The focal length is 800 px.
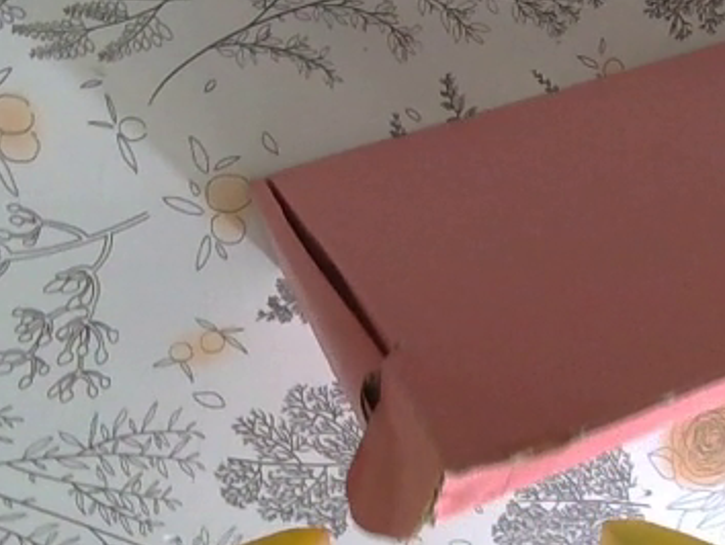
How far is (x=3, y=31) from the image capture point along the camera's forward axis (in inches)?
8.34

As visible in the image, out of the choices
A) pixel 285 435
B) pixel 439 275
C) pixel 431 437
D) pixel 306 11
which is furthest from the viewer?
pixel 285 435

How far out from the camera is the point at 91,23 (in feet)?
0.708

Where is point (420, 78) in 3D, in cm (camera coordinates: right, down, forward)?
(1.8, -5.7, 23.6)

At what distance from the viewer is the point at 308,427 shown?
25.0 cm

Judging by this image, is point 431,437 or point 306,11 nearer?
point 431,437

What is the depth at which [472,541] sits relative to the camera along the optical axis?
0.271 m

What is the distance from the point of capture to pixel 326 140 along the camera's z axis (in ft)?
0.768

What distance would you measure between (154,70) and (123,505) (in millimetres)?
125

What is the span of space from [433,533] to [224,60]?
164mm

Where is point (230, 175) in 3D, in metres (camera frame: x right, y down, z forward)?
(-0.037, -0.027, 0.230)

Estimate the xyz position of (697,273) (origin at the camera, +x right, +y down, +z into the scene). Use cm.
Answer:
(5.1, 0.0, 11.6)

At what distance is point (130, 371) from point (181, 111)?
75 millimetres

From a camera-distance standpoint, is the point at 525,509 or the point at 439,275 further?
the point at 525,509

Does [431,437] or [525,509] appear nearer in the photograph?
[431,437]

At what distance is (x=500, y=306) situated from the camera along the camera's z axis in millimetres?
120

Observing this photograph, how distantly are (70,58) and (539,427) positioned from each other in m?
0.171

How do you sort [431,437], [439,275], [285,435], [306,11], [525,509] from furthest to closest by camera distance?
[525,509] → [285,435] → [306,11] → [439,275] → [431,437]

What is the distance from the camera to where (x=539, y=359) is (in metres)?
0.107

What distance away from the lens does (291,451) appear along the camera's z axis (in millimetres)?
251

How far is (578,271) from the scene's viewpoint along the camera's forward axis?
0.409ft

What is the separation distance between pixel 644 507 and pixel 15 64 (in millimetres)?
248

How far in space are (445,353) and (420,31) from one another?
147 millimetres
